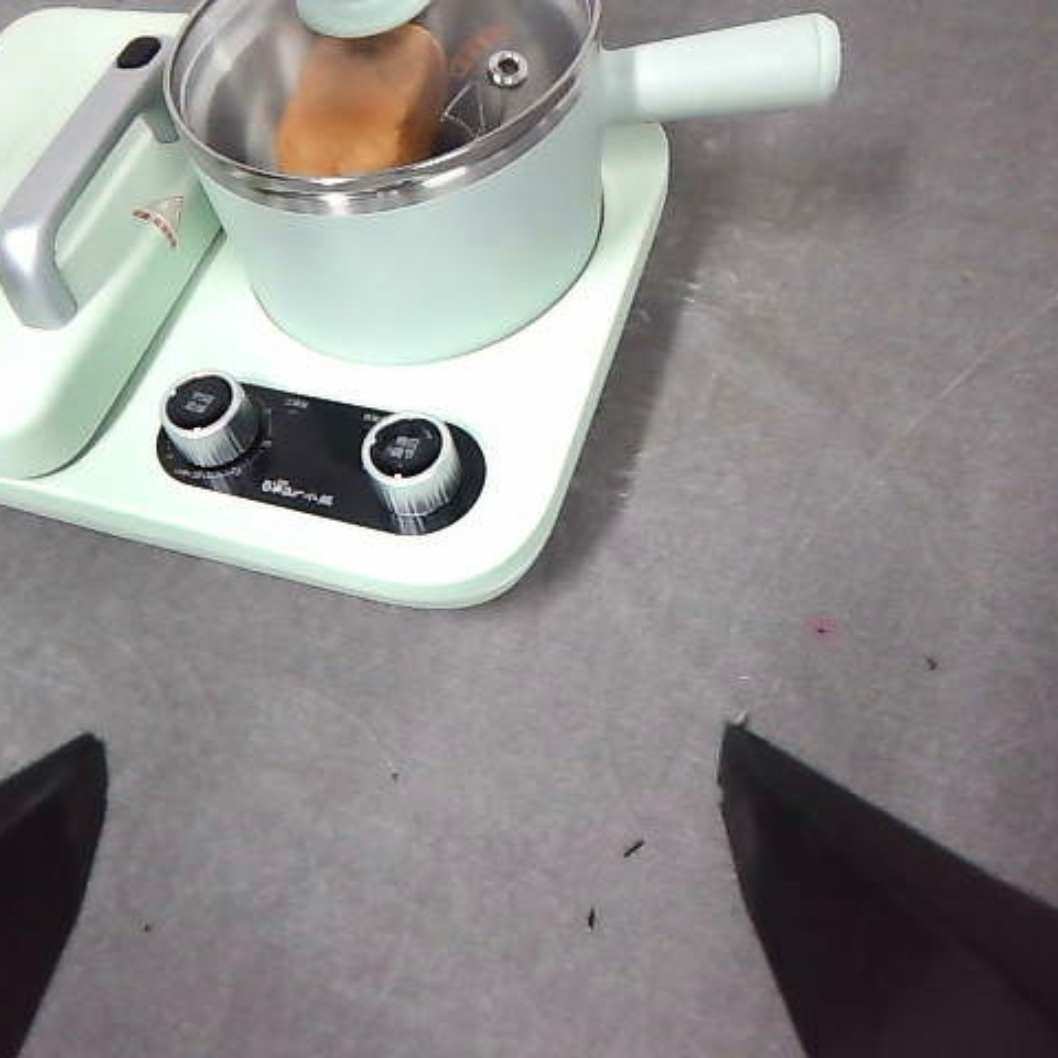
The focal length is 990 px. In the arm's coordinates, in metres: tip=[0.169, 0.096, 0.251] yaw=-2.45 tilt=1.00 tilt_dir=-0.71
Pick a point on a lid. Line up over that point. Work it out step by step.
Lid: at (514, 54)
Spot straight below the gripper: (598, 1039)
Gap right in the picture ≈ 0.015 m, ignoring height (the point only appears left of the landing spot because of the viewpoint)
Gap up in the picture ≈ 0.267 m
Picture right, in the arm's axes = (cos(yaw), sin(yaw)) = (cos(-2.45), sin(-2.45)) = (-0.770, -0.638)
Picture up, in the arm's axes = (-sin(yaw), cos(yaw)) = (0.638, -0.770)
Move = gap right × picture right + gap up × picture up = 0.015 × (-0.770, -0.638) + 0.267 × (0.638, -0.770) = (0.159, -0.215) m
Goal = tip + move = (0.169, 0.096) + (0.159, -0.215) = (0.328, -0.119) m
Length of the move = √(0.159² + (-0.215)²) = 0.267 m
Lined up to begin with (within 0.02 m)? 0.267 ≥ 0.02, so no
